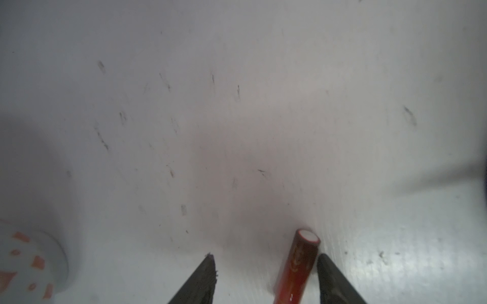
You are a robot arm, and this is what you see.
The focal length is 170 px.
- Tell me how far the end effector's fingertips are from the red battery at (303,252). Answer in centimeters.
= 2.8
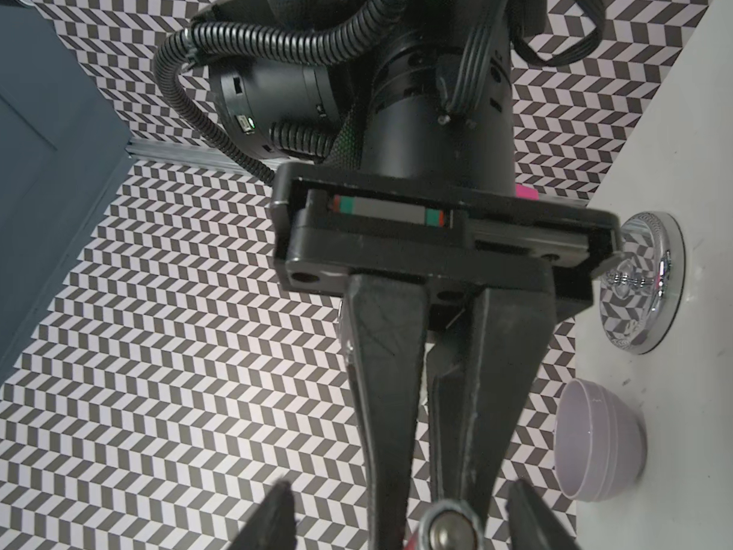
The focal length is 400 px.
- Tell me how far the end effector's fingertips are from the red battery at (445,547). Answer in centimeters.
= 2.0
